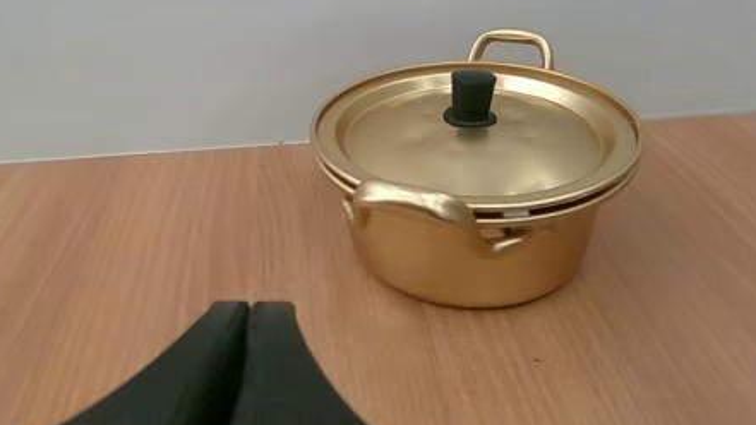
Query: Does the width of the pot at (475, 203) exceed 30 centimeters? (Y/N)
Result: N.
